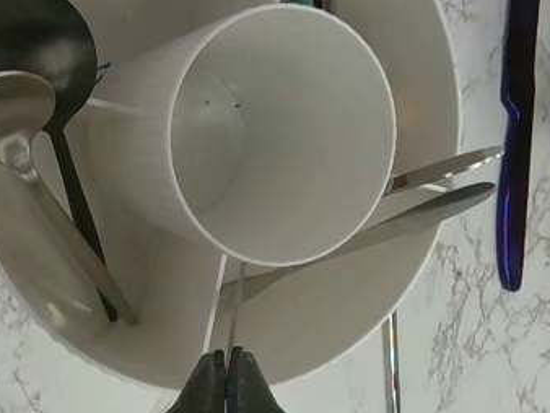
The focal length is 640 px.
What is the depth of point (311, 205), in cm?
18.6
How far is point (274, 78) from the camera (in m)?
0.204
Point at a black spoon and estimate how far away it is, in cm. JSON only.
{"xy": [23, 26], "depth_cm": 14.3}
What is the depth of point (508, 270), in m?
0.346
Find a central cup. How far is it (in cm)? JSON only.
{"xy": [251, 148], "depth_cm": 24.5}
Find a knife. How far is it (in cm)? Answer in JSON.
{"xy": [425, 217], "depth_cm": 21.4}
